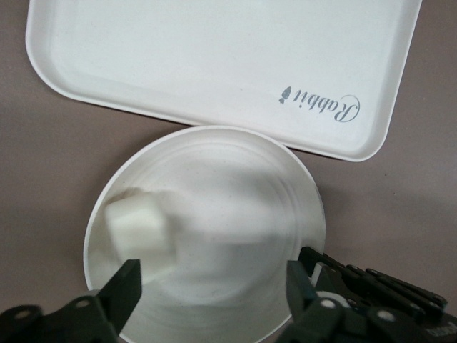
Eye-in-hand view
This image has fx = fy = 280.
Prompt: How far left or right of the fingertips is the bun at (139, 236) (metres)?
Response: Left: 0.06 m

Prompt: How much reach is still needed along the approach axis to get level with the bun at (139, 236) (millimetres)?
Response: 51 mm

